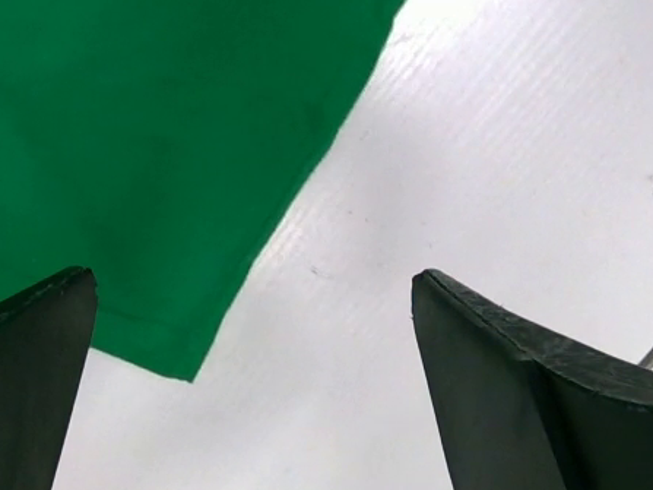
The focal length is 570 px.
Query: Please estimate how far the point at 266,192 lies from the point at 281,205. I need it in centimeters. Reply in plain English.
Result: 0.9 cm
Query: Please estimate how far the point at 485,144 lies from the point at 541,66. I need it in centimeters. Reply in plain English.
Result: 4.1 cm
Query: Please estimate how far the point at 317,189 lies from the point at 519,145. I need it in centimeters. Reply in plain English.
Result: 9.7 cm
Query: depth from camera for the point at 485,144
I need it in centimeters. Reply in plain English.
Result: Depth: 26.2 cm.
